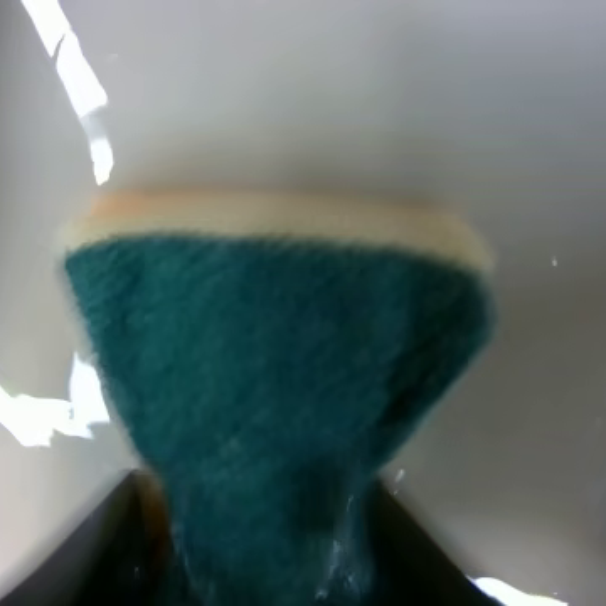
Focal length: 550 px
distance from camera to the sponge (cm): 7.8
wrist-cam gripper alignment to the sponge (cm): right by 0.5, up by 3.7
